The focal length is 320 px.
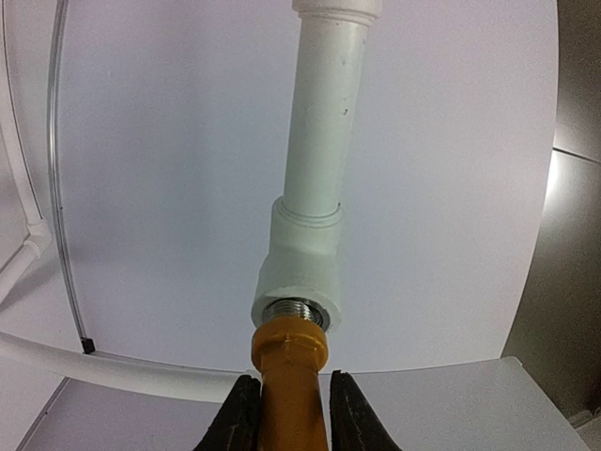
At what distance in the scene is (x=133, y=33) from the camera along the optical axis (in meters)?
0.411

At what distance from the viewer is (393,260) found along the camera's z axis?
0.537m

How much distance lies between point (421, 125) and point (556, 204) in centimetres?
41.6

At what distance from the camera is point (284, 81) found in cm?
44.9

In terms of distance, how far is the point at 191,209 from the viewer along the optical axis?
1.637 ft

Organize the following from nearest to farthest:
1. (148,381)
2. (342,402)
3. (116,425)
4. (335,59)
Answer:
(342,402), (335,59), (148,381), (116,425)

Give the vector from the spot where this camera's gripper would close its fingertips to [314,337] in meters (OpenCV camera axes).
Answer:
(0.004, -0.017, 0.001)

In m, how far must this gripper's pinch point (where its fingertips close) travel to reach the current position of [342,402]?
0.023

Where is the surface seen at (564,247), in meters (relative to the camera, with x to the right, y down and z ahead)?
(0.666, 0.052, 0.601)

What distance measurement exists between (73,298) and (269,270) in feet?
1.941

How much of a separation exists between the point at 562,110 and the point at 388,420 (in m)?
0.727

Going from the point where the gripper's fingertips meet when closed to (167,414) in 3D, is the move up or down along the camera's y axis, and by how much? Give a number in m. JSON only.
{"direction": "down", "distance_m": 0.269}

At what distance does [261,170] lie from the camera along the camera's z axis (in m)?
0.486

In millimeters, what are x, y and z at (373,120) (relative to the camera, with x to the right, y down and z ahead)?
(122, -163, 471)

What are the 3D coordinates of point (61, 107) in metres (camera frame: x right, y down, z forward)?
(-0.399, -0.204, 0.432)

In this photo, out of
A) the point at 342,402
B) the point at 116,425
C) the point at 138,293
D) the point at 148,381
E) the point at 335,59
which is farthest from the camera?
the point at 138,293

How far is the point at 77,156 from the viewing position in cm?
46.1

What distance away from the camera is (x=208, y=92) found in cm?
44.9

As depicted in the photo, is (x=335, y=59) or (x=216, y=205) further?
(x=216, y=205)

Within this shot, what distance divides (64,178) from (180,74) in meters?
0.277

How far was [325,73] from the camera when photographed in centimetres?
10.8

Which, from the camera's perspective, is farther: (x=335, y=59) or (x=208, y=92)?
(x=208, y=92)

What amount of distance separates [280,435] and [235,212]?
1.475 ft

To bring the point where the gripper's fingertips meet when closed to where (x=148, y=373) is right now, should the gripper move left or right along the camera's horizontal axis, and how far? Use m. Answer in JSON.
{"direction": "left", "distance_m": 0.129}

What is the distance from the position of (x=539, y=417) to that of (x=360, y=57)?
708mm

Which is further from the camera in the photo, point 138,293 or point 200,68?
point 138,293

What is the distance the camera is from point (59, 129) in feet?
1.451
